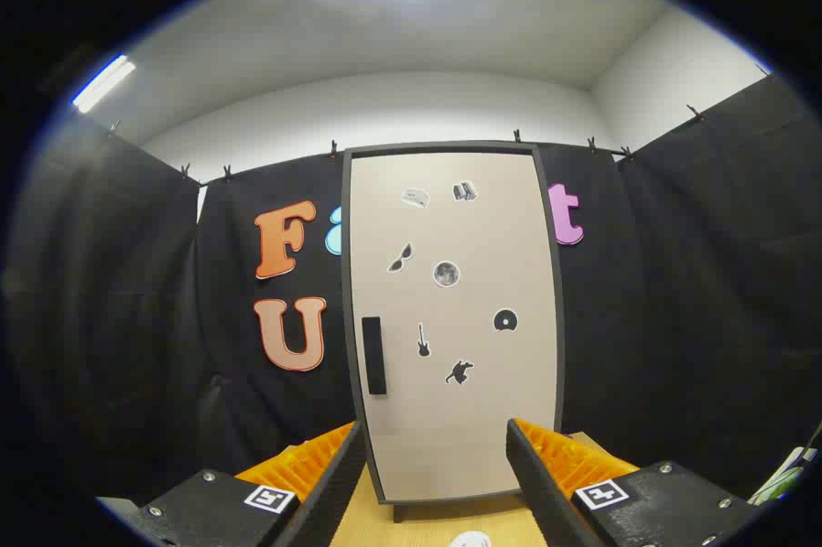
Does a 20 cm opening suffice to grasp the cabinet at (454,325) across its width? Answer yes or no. No.
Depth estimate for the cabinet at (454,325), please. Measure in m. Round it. About 0.48 m.
